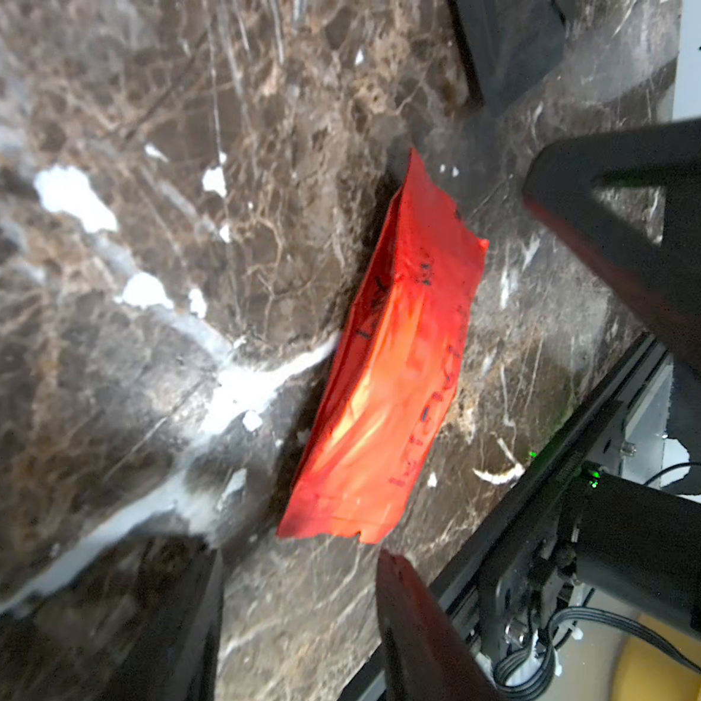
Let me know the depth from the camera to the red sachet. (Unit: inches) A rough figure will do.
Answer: 4 inches.
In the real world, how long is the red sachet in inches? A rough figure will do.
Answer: 4 inches.
